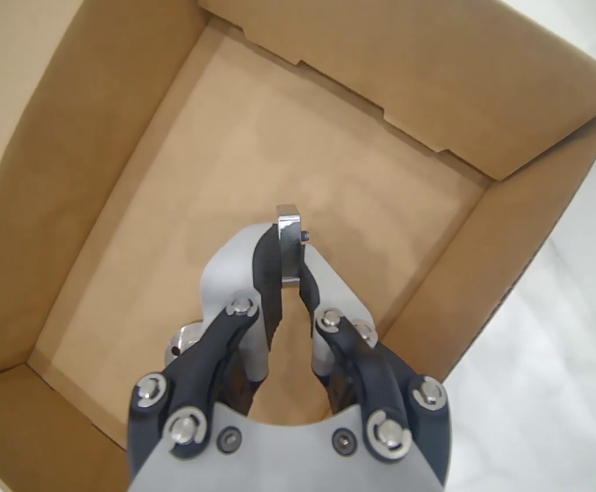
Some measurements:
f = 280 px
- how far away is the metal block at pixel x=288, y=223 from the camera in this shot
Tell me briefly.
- I'd estimate 13.2 cm.
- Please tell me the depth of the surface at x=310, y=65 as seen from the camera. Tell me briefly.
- Depth: 16.9 cm.
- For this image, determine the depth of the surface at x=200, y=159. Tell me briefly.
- Close to 17.8 cm.
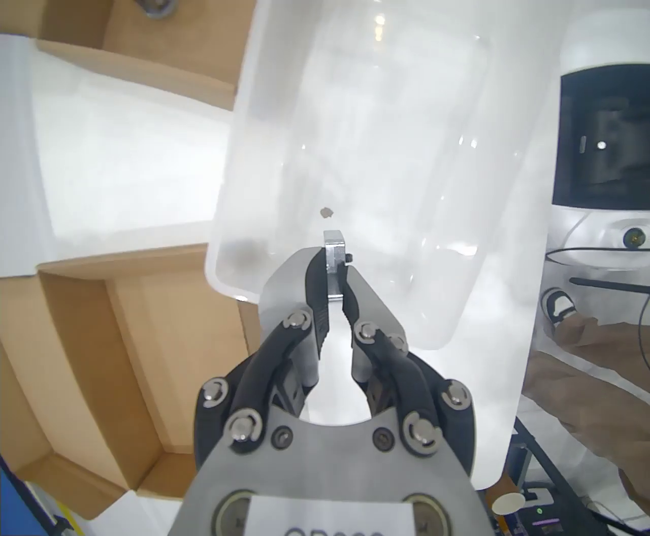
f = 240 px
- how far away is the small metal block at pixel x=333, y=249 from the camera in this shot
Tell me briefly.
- I'd estimate 13.3 cm.
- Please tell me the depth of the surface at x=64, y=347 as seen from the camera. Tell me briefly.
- Depth: 25.6 cm.
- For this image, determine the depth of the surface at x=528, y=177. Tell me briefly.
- Close to 23.2 cm.
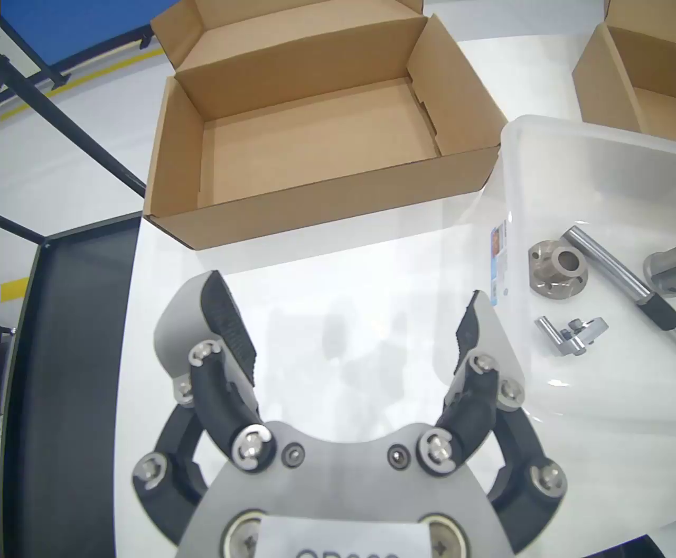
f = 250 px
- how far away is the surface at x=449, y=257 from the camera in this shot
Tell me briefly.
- I'd estimate 24.1 cm.
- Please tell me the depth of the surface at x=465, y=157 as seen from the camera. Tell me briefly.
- Depth: 21.3 cm.
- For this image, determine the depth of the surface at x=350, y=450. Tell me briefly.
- Close to 6.1 cm.
